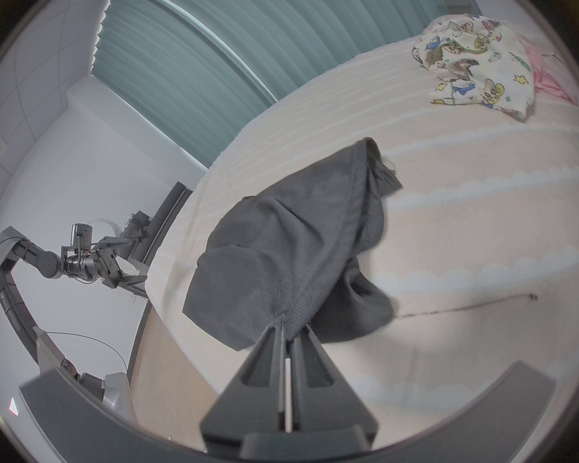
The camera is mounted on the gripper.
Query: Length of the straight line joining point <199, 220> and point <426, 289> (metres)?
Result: 0.570 m.
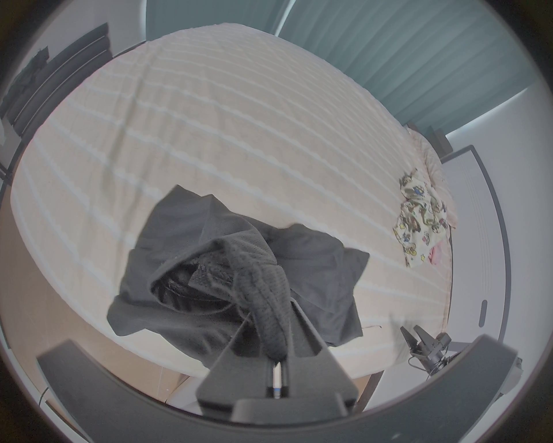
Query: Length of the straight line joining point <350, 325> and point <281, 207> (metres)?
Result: 0.258 m.
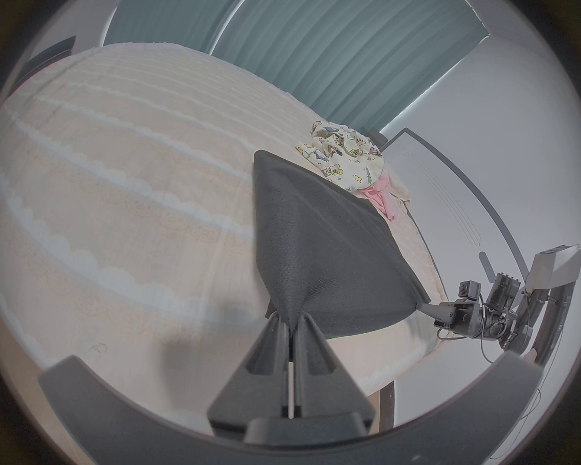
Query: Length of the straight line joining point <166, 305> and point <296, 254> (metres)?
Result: 0.095 m.
